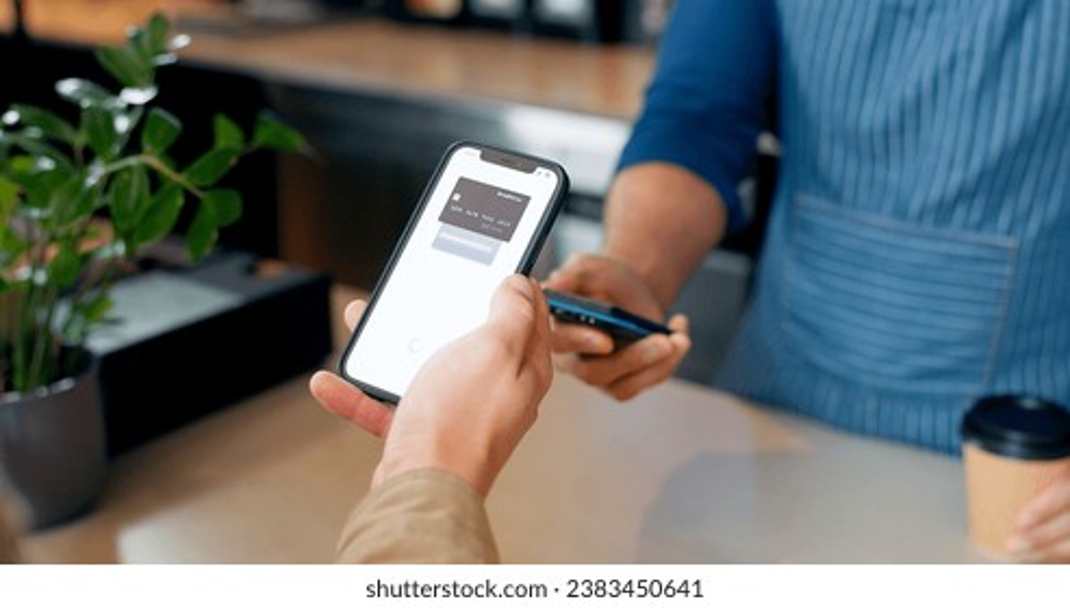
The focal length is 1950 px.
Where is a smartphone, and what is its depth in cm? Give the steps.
Position in the image: (452, 261)
Endpoints: (359, 387), (530, 157)
Size in the image = √((530 − 359)² + (387 − 157)²) = 287 px
Actual size ≈ 14.0 cm
Depth = focal length × actual size / size in the image = 1950 × 14.0 / 287 = 95.1 cm
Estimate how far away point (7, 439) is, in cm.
100.3
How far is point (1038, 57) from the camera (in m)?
1.12
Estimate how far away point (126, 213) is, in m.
1.00
